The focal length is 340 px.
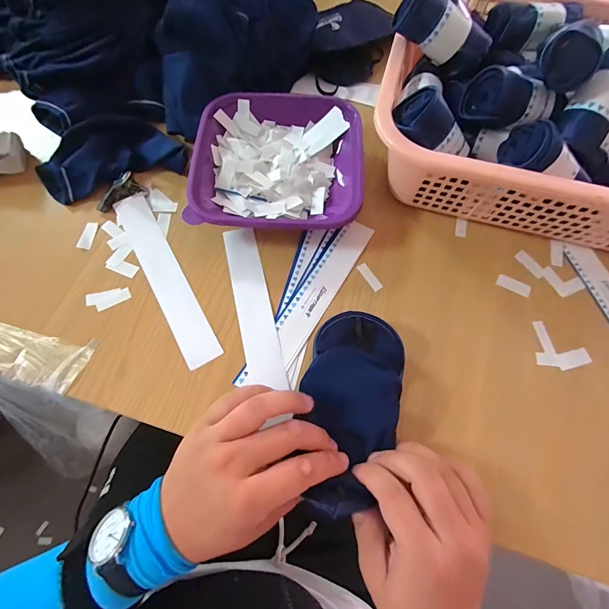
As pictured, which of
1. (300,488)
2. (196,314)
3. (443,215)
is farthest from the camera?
(443,215)

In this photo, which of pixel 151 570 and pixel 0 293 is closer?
pixel 151 570

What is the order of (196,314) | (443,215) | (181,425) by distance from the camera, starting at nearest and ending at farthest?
(181,425), (196,314), (443,215)

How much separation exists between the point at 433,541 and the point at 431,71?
431 mm

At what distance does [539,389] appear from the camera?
32.4 centimetres

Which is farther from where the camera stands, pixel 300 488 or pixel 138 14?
pixel 138 14

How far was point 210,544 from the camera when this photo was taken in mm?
246

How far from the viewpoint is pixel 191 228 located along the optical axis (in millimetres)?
382

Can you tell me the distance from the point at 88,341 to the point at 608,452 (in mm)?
498

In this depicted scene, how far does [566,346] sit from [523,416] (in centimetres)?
8.7

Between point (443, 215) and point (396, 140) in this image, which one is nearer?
point (396, 140)

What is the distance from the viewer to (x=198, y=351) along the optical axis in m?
0.329

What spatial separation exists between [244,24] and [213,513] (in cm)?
50.4

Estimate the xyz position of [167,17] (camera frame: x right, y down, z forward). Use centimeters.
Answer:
(-15.1, -31.7, 37.2)

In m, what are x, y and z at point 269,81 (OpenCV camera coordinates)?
(-0.046, -0.293, 0.443)

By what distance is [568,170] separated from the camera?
29.6 cm

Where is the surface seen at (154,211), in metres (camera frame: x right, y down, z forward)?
(-0.171, -0.106, 0.387)

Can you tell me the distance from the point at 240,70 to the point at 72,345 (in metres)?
0.370

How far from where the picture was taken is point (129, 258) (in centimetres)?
36.8

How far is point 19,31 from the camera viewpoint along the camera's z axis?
0.396 meters

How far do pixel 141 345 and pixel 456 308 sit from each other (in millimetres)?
320

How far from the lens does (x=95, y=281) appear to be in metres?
0.360

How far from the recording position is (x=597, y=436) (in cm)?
31.0
